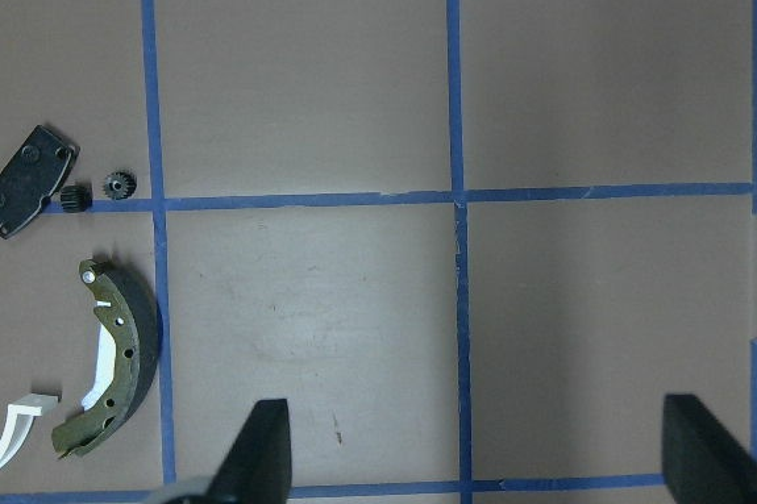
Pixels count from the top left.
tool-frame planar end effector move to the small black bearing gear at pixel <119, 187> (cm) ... left: 26; up: 2
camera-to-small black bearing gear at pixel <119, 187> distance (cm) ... 48
